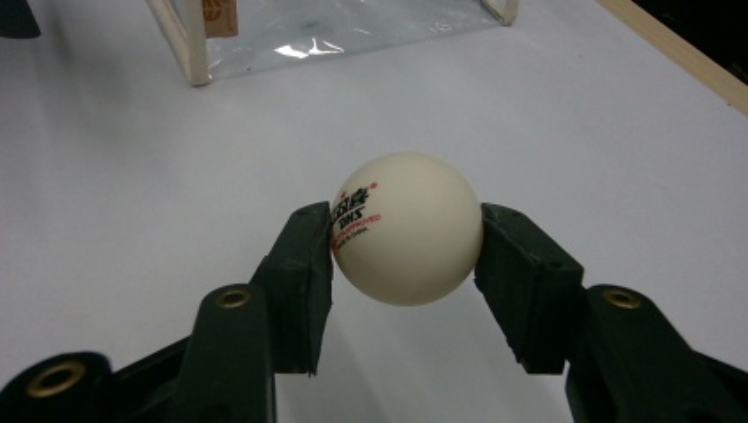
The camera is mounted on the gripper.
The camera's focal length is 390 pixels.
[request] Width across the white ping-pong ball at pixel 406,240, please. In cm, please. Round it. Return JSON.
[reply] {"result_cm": 3}
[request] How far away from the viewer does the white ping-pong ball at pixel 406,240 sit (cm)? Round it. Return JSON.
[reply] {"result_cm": 7}
